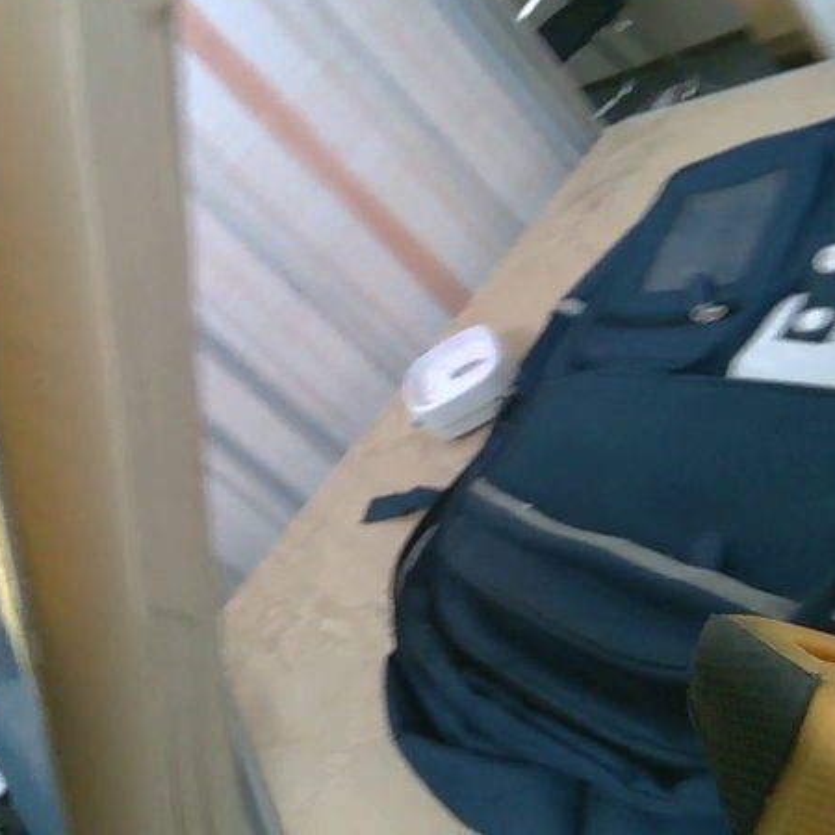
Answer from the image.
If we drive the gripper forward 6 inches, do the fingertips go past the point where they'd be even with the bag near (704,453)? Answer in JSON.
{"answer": false}

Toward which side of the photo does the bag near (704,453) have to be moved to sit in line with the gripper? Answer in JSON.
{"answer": "left"}

